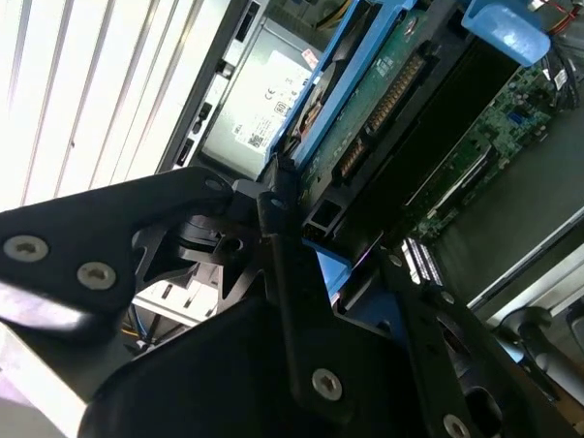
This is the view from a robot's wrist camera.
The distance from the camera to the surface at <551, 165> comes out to 40.0 centimetres.
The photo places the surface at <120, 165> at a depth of 50.9 centimetres.
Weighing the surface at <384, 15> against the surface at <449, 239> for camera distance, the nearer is the surface at <384, 15>.
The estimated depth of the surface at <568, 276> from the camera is 59.1 centimetres.
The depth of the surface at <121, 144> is 49.3 centimetres.
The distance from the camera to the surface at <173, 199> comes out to 9.6 centimetres.
